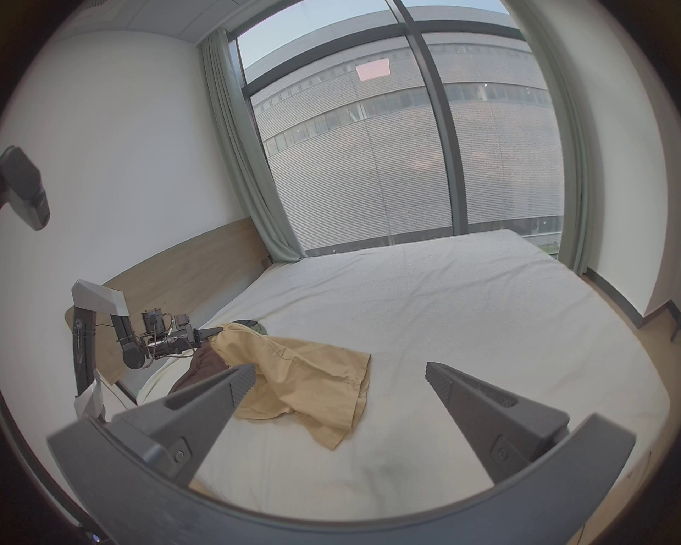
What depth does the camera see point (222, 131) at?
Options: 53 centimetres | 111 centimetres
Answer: 111 centimetres
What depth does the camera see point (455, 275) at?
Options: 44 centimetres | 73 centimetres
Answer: 73 centimetres
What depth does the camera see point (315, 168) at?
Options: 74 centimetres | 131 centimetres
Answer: 131 centimetres
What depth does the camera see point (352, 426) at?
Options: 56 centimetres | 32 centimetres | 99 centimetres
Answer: 32 centimetres
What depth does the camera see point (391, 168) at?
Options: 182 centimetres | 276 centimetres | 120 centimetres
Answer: 120 centimetres
